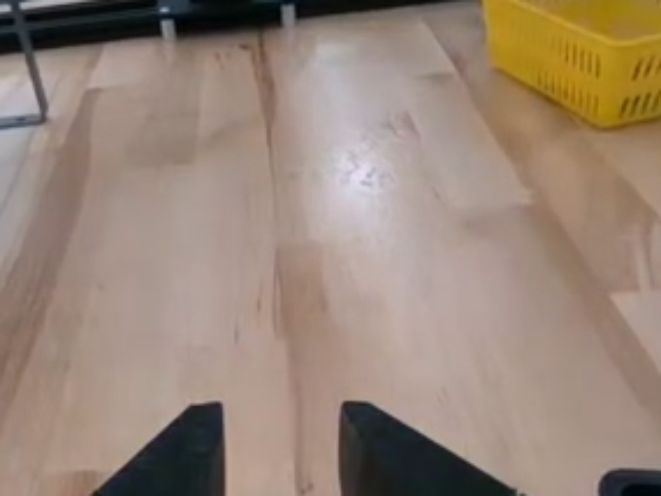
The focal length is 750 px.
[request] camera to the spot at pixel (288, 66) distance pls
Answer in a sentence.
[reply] In this image, the depth of the spot at pixel (288, 66) is roughly 59.4 centimeters.
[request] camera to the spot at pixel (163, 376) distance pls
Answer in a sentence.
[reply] In this image, the depth of the spot at pixel (163, 376) is roughly 30.1 centimeters.
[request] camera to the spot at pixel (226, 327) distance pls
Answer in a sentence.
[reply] In this image, the depth of the spot at pixel (226, 327) is roughly 32.7 centimeters.
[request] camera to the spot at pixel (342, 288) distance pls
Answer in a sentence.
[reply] In this image, the depth of the spot at pixel (342, 288) is roughly 34.9 centimeters.
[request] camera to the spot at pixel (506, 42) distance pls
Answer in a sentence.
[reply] In this image, the depth of the spot at pixel (506, 42) is roughly 54.4 centimeters.
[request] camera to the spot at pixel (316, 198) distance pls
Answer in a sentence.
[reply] In this image, the depth of the spot at pixel (316, 198) is roughly 42.0 centimeters.
